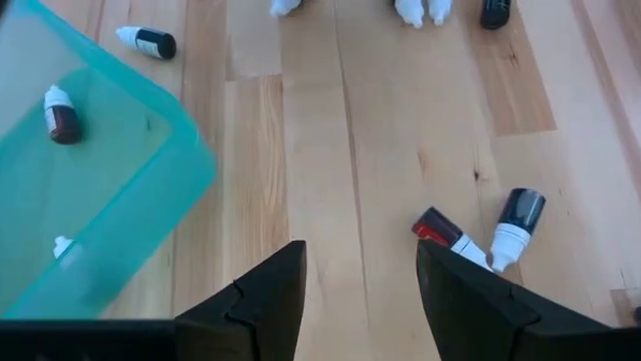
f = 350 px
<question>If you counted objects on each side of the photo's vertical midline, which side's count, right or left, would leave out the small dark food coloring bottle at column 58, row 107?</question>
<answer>right</answer>
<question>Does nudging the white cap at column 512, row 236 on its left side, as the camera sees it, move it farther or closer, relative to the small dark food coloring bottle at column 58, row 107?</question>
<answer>farther</answer>
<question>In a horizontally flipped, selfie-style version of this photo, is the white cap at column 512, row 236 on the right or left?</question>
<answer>left</answer>
